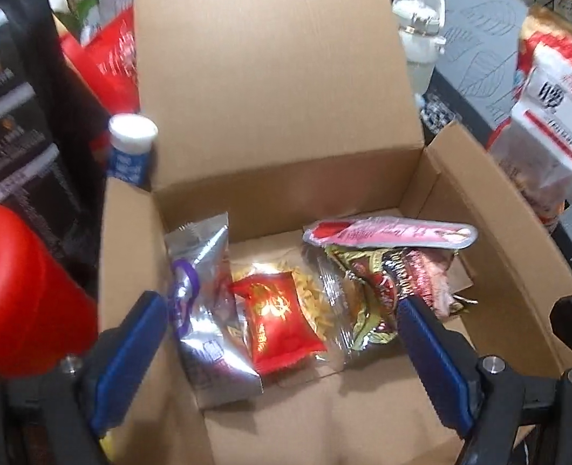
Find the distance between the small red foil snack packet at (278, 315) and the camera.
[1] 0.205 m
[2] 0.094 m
1
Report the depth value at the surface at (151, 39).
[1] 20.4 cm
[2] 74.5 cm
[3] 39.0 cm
1
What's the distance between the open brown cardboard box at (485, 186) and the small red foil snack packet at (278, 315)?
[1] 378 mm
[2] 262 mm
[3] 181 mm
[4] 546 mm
3
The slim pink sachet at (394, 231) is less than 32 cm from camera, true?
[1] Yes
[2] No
1
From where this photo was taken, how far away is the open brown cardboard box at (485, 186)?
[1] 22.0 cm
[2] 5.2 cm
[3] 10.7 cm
1
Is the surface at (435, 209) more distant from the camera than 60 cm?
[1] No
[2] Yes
1
